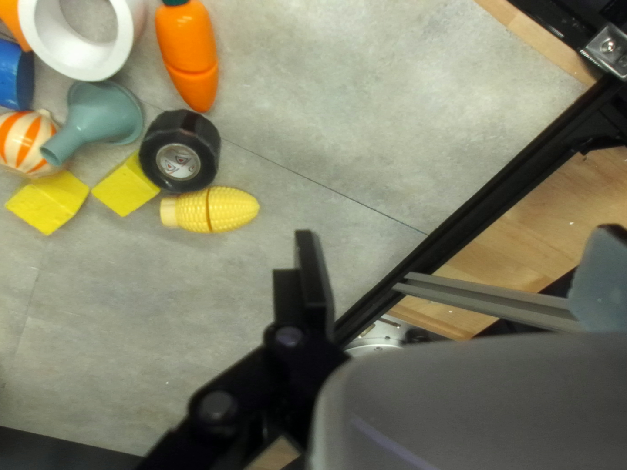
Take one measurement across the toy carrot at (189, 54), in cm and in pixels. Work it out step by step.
True size ≈ 3.2 cm
Edge pixels: (163, 60), (215, 50)
Apparent size = √((215 - 163)² + (60 - 50)²) = 53 px
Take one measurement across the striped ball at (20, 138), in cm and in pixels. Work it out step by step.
True size ≈ 4.2 cm
Edge pixels: (18, 112), (25, 175)
Apparent size = √((25 - 18)² + (175 - 112)²) = 63 px
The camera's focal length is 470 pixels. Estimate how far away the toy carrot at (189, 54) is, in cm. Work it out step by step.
Depth = focal length · true size / apparent size = 470 · 3.2 / 53 = 28.4 cm
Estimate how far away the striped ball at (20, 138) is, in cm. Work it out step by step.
Depth = focal length · true size / apparent size = 470 · 4.2 / 63 = 31.3 cm
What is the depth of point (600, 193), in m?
0.38
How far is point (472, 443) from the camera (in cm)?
6.5
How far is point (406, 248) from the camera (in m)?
0.43
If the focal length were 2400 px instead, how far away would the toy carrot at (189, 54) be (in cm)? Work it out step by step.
Depth = focal length · true size / apparent size = 2400 · 3.2 / 53 = 144.9 cm
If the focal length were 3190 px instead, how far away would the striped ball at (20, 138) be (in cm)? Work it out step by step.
Depth = focal length · true size / apparent size = 3190 · 4.2 / 63 = 212.7 cm
